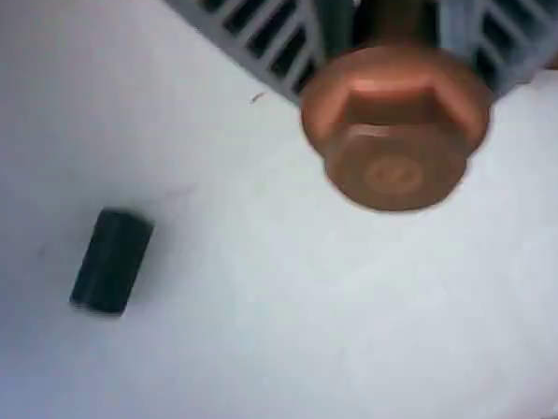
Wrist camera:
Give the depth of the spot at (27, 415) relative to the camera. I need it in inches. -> The spot at (27, 415) sits about 12.8 in away.
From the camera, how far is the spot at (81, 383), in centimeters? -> Its depth is about 32.3 cm.
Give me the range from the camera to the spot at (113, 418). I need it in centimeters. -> Roughly 31.4 cm from the viewpoint.
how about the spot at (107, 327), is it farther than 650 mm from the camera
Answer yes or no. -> No
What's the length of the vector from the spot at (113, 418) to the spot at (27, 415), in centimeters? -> Estimated: 7.2 cm.
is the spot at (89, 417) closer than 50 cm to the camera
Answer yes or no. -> Yes
